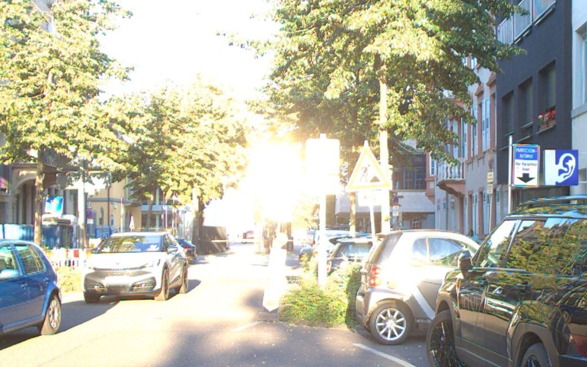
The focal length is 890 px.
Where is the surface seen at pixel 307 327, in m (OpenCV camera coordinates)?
(0.23, 2.31, 14.97)

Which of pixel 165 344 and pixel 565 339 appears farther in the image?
pixel 165 344

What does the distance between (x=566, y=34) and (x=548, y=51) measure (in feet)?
5.96

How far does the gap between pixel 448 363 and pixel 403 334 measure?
3166 mm

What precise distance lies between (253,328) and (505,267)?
315 inches

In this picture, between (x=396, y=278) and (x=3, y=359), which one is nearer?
(x=3, y=359)

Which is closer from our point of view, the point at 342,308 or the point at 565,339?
the point at 565,339

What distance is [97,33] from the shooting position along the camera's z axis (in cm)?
2512

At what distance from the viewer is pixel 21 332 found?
1232cm

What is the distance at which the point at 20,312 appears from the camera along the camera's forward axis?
483 inches

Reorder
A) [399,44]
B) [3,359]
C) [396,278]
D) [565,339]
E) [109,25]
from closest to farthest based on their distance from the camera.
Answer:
[565,339] → [3,359] → [396,278] → [399,44] → [109,25]

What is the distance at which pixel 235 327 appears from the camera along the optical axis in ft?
48.8

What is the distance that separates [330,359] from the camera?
35.1 ft

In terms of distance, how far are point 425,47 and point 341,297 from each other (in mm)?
4529

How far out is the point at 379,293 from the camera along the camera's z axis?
12139 millimetres

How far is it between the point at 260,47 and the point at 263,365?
9.37m

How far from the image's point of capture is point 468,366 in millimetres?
8823

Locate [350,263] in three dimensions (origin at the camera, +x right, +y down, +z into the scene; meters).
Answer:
(1.27, 1.70, 19.74)

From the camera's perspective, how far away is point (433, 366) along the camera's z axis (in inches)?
390

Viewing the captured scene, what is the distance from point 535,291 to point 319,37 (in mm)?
12501

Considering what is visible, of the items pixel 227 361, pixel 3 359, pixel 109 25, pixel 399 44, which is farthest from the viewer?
pixel 109 25

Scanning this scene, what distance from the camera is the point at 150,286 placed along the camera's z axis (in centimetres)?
2084

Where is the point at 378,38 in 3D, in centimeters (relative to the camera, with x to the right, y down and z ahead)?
(164, -262, 1696)
